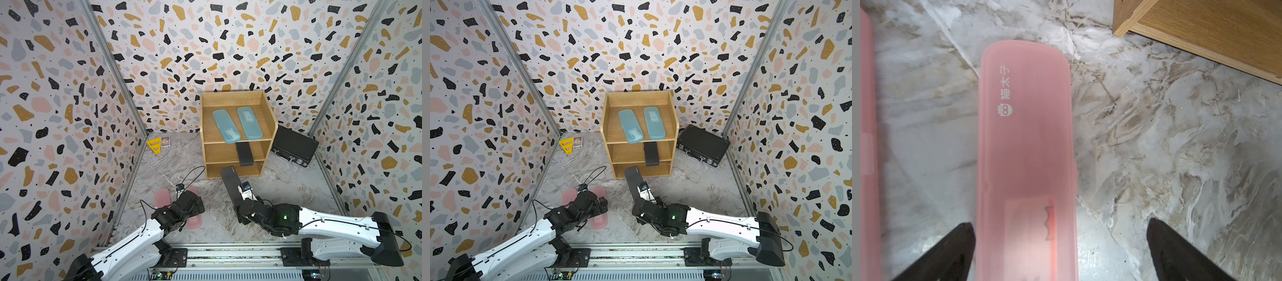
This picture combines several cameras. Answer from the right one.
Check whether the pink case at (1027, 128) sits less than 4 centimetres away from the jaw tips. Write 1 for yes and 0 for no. 0
